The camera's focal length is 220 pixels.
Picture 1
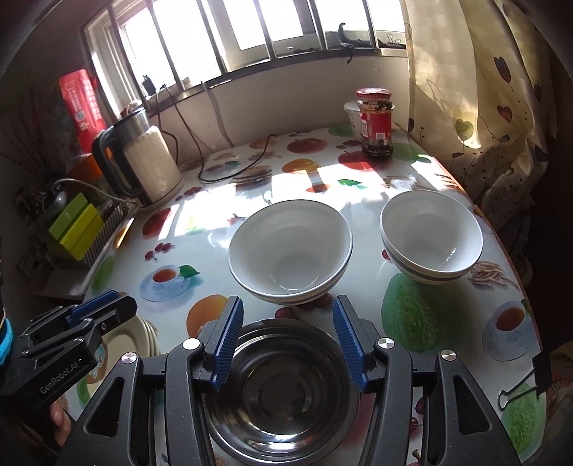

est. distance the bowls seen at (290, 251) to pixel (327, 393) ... 145 millimetres
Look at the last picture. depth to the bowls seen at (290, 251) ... 231 millimetres
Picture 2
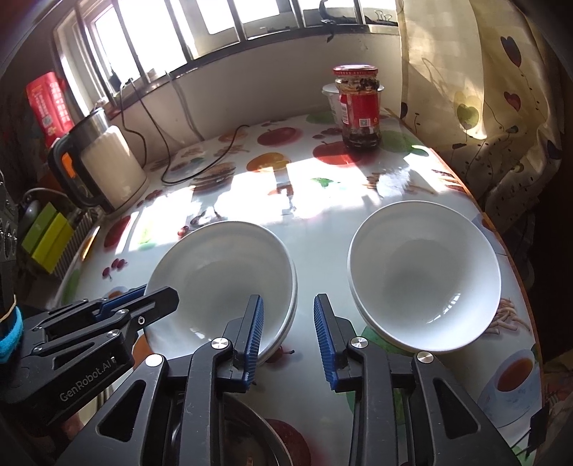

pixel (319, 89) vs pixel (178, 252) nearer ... Pixel (178, 252)
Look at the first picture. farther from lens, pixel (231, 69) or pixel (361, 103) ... Pixel (231, 69)
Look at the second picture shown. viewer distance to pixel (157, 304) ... 124 millimetres
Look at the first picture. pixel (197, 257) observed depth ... 313 millimetres
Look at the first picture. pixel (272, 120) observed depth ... 556 millimetres
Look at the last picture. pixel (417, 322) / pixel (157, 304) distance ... 184 millimetres
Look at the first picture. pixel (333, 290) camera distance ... 227 millimetres
